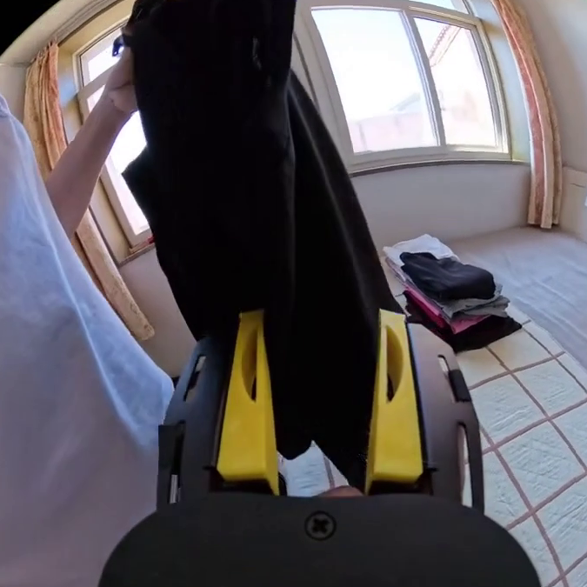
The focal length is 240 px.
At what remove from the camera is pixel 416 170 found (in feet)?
3.900

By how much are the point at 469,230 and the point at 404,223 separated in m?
0.499

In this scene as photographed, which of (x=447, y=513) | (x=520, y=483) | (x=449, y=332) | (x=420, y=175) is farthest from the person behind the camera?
(x=420, y=175)

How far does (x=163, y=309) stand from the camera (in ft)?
4.683

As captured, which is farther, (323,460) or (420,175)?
(420,175)

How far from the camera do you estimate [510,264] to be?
0.937m

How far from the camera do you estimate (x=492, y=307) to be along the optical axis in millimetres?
566

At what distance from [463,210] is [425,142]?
55.2 cm

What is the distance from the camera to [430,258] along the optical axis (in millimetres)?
749

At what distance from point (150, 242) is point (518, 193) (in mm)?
2453

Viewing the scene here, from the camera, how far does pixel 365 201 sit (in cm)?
123.5

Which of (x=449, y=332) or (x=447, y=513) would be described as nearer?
(x=447, y=513)

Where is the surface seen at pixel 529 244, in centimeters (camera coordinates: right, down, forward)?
(144.2, -39.8, 107.6)

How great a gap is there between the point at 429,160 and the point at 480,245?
1.930 feet

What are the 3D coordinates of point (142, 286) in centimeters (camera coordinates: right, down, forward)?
(-91.6, -7.7, 134.9)

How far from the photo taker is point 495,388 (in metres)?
0.448

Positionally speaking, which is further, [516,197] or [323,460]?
[516,197]

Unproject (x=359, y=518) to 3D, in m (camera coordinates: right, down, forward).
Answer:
(0.013, 0.047, 0.036)

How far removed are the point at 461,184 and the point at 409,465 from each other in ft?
5.551

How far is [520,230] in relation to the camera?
128.1 centimetres

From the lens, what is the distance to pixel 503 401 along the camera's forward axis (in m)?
0.409

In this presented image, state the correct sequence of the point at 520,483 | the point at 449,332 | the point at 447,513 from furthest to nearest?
the point at 449,332 → the point at 520,483 → the point at 447,513

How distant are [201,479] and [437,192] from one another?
5.250ft
